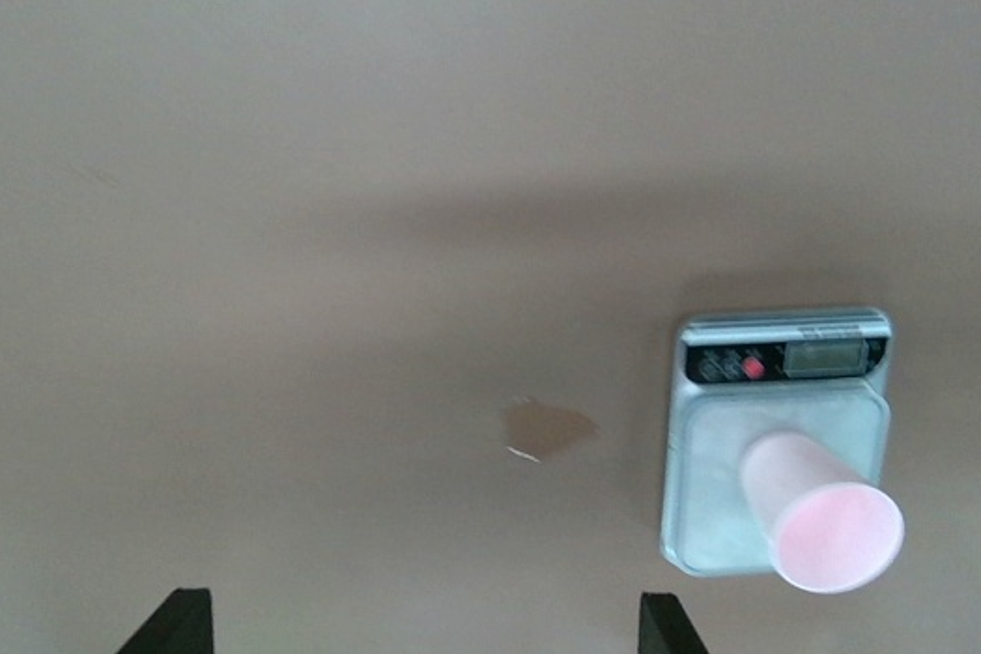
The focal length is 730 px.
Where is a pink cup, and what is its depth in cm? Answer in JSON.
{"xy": [832, 527], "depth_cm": 42.7}
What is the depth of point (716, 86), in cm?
43.9
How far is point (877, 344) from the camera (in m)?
0.473
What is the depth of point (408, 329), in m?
0.491
